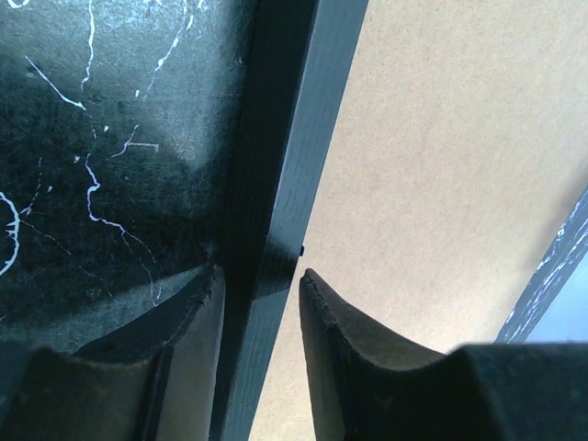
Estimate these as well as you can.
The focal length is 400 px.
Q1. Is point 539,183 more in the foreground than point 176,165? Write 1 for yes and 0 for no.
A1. 0

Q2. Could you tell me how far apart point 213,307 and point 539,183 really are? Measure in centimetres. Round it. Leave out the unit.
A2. 25

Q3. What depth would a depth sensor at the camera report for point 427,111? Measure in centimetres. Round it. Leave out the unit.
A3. 16

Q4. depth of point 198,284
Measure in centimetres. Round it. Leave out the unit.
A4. 12

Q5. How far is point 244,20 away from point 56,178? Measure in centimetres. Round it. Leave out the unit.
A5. 7

